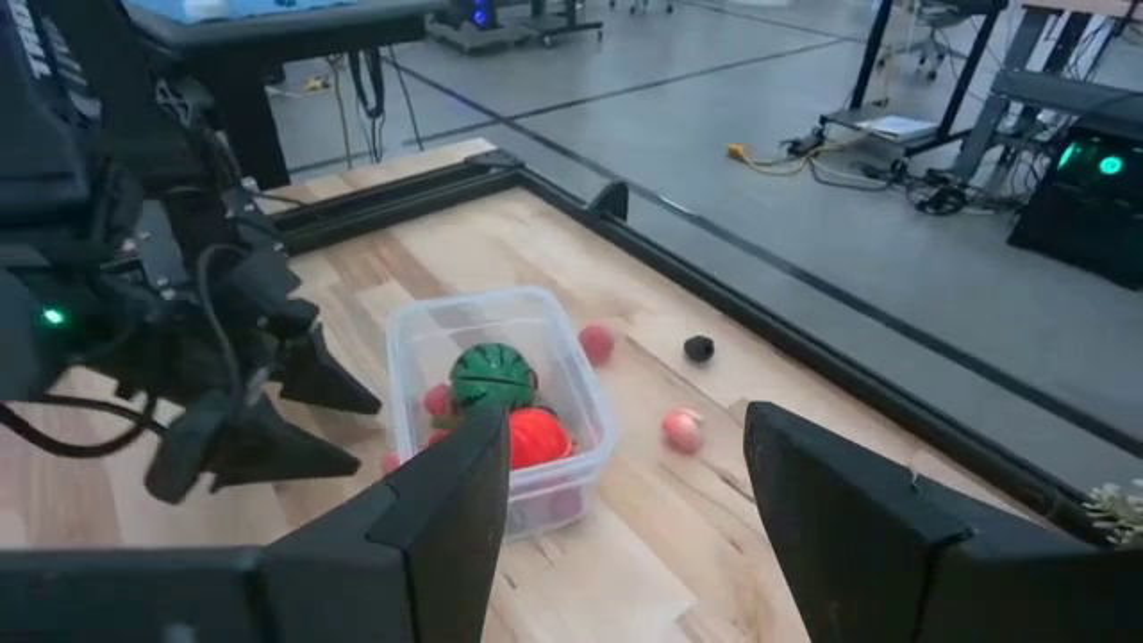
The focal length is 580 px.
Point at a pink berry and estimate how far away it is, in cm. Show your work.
Location: (684, 420)
Opposite edges: (682, 408), (682, 452)
Span in pixels = 452 − 408 = 44 px
Physical span ≈ 3.2 cm
Depth = focal length × physical span / span in pixels = 580 × 3.2 / 44 = 42.2 cm
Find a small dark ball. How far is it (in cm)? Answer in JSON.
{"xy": [700, 345], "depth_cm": 50.2}
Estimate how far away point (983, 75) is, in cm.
315.1
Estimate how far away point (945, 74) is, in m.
3.820
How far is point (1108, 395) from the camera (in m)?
1.707
